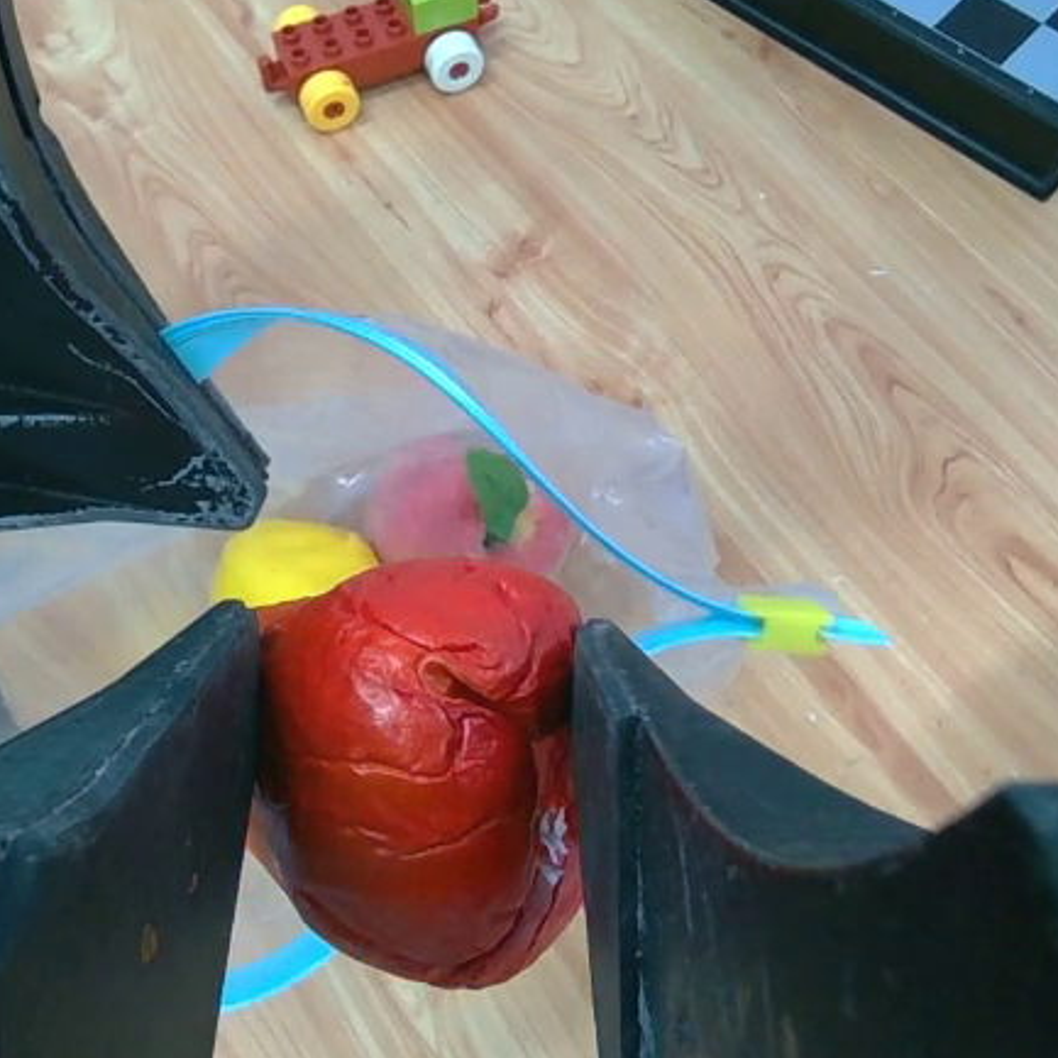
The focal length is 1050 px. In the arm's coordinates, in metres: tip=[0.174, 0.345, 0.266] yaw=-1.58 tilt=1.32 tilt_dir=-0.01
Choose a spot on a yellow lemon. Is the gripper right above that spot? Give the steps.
Yellow lemon: pixel (289, 560)
Where the gripper would land: (414, 633)
Error right in the picture ≈ -0.061 m
Error up in the picture ≈ 0.095 m
Picture right, in the arm's axes = (cos(yaw), sin(yaw)) = (cos(-1.58), sin(-1.58)) = (-0.009, -1.000)
Picture up, in the arm's axes = (-sin(yaw), cos(yaw)) = (1.000, -0.009)
Move = error right × picture right + error up × picture up = -0.061 × (-0.009, -1.000) + 0.095 × (1.000, -0.009) = (0.096, 0.060) m
Goal = tip + move = (0.174, 0.345) + (0.096, 0.060) = (0.270, 0.405) m
Length of the move = √(0.096² + 0.060²) = 0.113 m
Lined up (within 0.02 m)? 0.113 ≥ 0.02, so no
